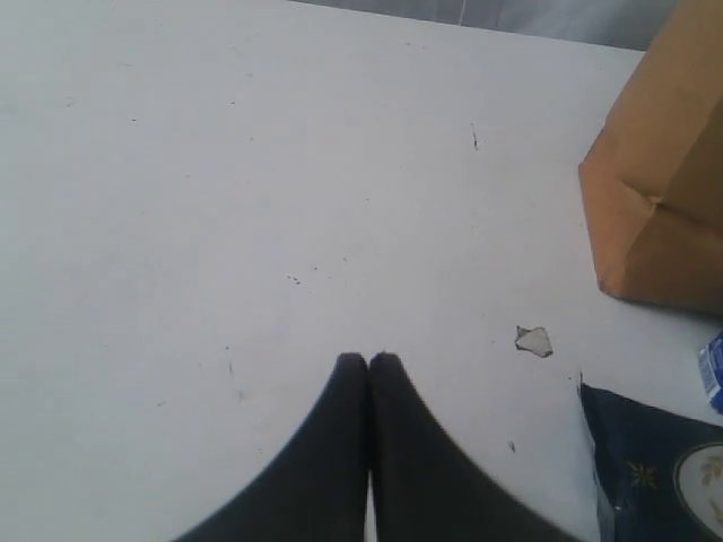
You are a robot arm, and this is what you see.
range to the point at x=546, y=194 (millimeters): 427
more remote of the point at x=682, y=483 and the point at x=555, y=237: point at x=555, y=237
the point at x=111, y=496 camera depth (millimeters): 226
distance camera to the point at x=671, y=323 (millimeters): 339
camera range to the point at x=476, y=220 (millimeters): 392
